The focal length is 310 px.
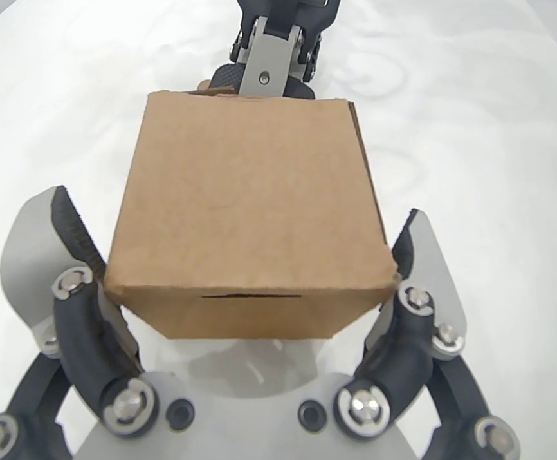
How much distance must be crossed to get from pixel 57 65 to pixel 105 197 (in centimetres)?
15.2

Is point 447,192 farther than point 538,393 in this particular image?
Yes

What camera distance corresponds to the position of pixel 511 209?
0.209 metres

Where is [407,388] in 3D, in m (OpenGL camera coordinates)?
(0.028, -0.035, -0.073)

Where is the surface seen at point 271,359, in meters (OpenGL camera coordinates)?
(-0.003, -0.061, -0.151)

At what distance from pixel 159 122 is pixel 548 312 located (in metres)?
0.223

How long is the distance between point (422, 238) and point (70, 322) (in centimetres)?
10.5

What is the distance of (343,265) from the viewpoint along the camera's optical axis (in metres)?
0.089

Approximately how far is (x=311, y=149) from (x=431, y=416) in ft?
0.430

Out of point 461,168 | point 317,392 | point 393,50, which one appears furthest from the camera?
point 393,50

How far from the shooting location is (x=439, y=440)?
7.7 centimetres

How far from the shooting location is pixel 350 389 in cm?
6.5

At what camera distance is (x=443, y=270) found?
0.099m

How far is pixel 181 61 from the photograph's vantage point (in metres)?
0.244

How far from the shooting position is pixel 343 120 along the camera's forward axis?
0.120m

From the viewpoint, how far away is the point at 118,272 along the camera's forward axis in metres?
0.081

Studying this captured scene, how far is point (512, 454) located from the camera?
71mm

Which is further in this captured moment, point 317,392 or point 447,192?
point 447,192

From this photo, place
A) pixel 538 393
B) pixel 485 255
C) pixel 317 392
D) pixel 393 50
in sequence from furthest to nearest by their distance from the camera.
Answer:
pixel 393 50
pixel 485 255
pixel 538 393
pixel 317 392

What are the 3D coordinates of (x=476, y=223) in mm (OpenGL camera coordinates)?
(124, 4, -201)

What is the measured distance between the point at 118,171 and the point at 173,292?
140 millimetres

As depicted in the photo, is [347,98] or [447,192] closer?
[447,192]

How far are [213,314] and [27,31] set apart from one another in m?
0.337
